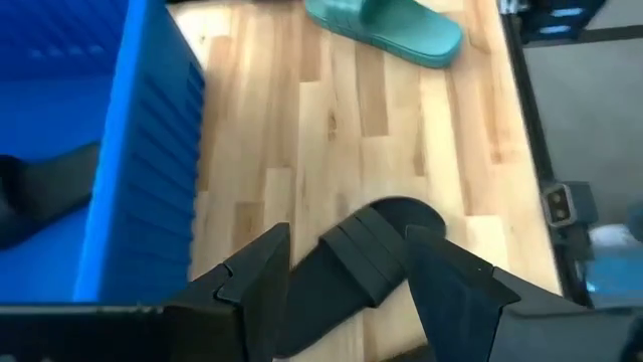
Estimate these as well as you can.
Which is closer to where the photo was taken from, pixel [214, 179] or the black slide located at [367, 255]?
The black slide located at [367, 255].
Which is closer to where the photo was taken from, pixel [476, 43] or pixel [526, 210]?
Pixel [526, 210].
Could you estimate how far pixel [40, 169] is from the camera?
46.1 centimetres.
Judging from the image, how far is pixel [38, 294] from the black slide located at [367, 255]?
44.3 centimetres.
